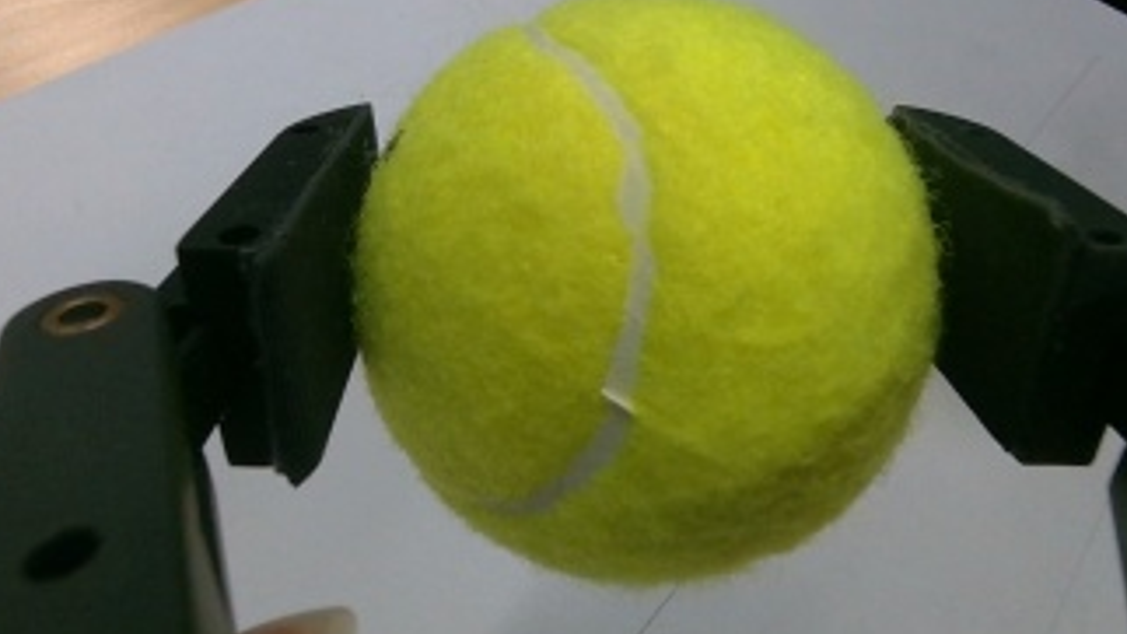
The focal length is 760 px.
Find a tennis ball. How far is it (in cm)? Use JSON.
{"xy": [645, 253], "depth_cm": 7.2}
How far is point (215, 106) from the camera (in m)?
0.31
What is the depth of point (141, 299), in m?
0.07
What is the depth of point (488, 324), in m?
0.08
